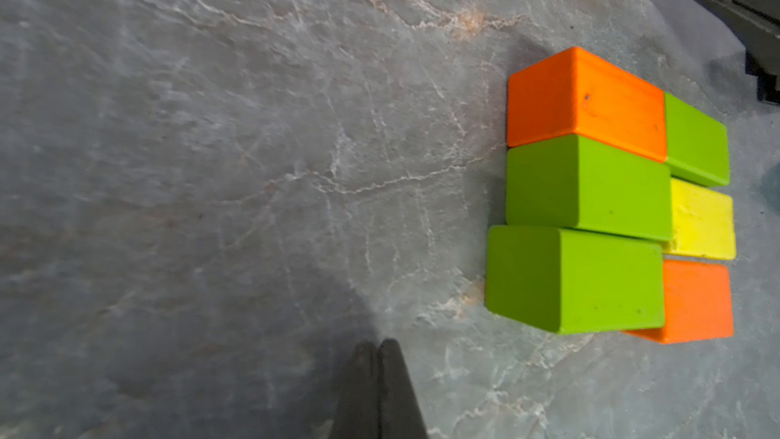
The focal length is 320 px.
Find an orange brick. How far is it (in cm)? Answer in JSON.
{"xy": [572, 93], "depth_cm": 11.0}
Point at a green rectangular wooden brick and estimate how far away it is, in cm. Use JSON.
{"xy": [697, 136], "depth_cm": 14.4}
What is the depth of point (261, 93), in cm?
9.3
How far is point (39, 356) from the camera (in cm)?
6.8
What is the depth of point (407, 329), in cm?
10.6
